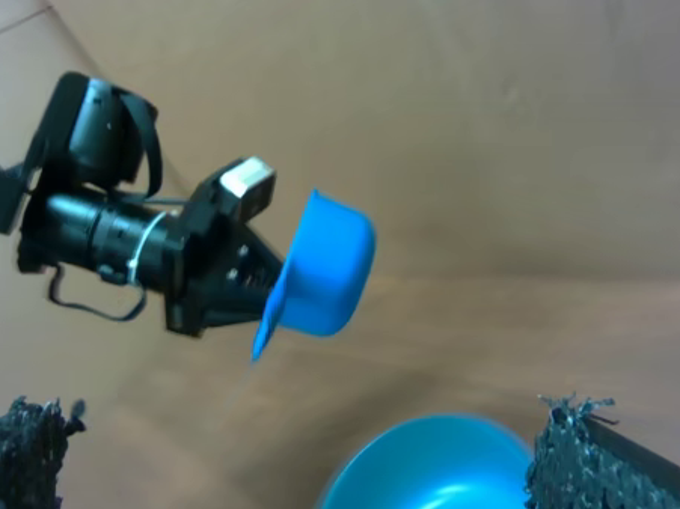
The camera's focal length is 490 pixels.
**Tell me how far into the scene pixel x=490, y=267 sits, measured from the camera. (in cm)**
approx. 61.3 centimeters

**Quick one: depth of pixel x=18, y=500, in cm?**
approx. 7.7 centimeters

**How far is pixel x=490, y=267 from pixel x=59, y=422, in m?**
approx. 0.575 meters

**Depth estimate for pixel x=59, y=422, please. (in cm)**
approx. 8.9 centimeters

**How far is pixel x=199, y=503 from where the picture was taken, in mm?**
approx. 576 millimeters

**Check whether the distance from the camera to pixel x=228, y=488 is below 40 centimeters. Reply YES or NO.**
NO

